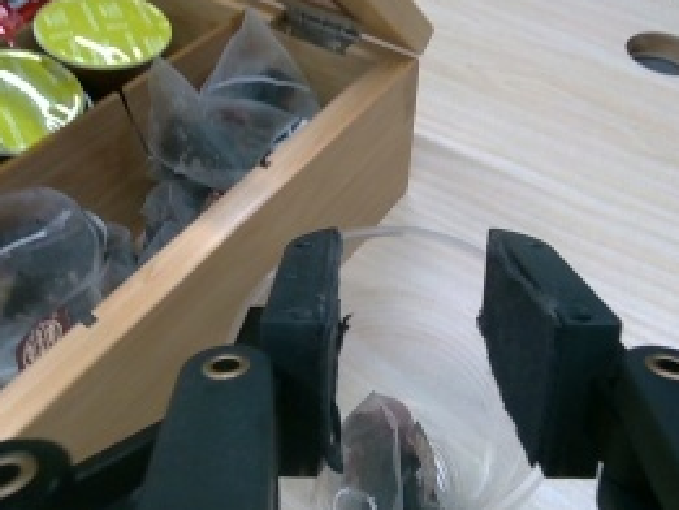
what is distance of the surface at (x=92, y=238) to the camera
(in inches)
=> 7.1 inches.
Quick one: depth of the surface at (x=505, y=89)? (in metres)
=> 0.326 metres.
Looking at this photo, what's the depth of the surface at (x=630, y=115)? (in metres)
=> 0.309 metres.
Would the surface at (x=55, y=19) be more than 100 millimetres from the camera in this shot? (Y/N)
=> Y.
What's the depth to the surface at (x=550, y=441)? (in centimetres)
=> 7.7 centimetres.
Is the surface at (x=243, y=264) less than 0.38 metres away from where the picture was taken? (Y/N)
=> Y.
